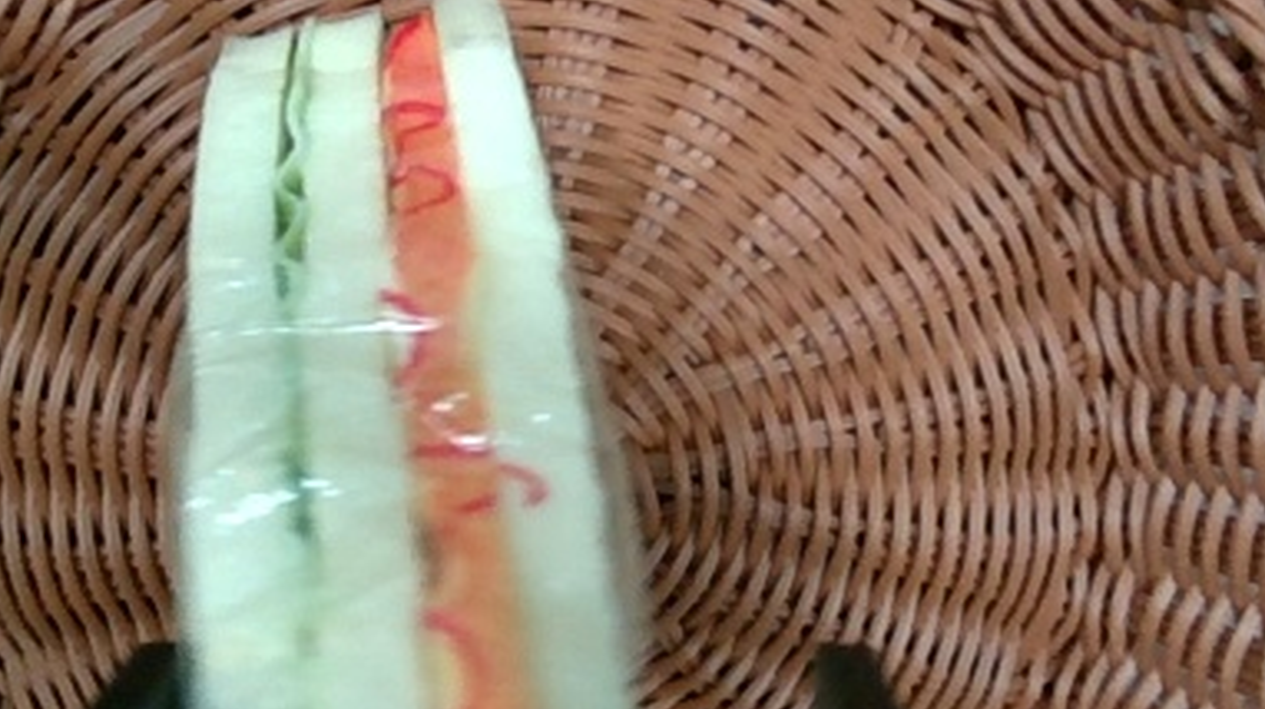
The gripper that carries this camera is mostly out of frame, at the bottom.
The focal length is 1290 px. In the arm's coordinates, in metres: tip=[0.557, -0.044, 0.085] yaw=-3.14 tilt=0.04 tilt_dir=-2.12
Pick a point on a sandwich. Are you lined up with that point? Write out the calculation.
Sandwich: at (412, 558)
Where the gripper would land: (516, 687)
Gap right in the image ≈ -0.012 m
Gap up in the image ≈ 0.020 m
Image right, in the arm's axes = (cos(yaw), sin(yaw)) = (cos(-3.14), sin(-3.14)) = (-1.000, -0.002)
Image up, in the arm's axes = (-sin(yaw), cos(yaw)) = (0.002, -1.000)
Move = gap right * image right + gap up * image up = -0.012 * (-1.000, -0.002) + 0.020 * (0.002, -1.000) = (0.012, -0.020) m
New position = tip + move = (0.557, -0.044) + (0.012, -0.020) = (0.569, -0.064) m
Length of the move = sqrt(0.012^2 + (-0.020)^2) = 0.023 m
Lined up (within 0.02 m)? 0.023 >= 0.02, so no
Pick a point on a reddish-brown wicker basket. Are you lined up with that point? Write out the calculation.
Reddish-brown wicker basket: at (1034, 193)
Where the gripper would land: (516, 687)
Gap right in the image ≈ 0.090 m
Gap up in the image ≈ 0.057 m
Image right, in the arm's axes = (cos(yaw), sin(yaw)) = (cos(-3.14), sin(-3.14)) = (-1.000, -0.002)
Image up, in the arm's axes = (-sin(yaw), cos(yaw)) = (0.002, -1.000)
Move = gap right * image right + gap up * image up = 0.090 * (-1.000, -0.002) + 0.057 * (0.002, -1.000) = (-0.090, -0.057) m
New position = tip + move = (0.557, -0.044) + (-0.090, -0.057) = (0.467, -0.101) m
Length of the move = sqrt((-0.090)^2 + (-0.057)^2) = 0.107 m
Lined up (within 0.02 m)? 0.107 >= 0.02, so no
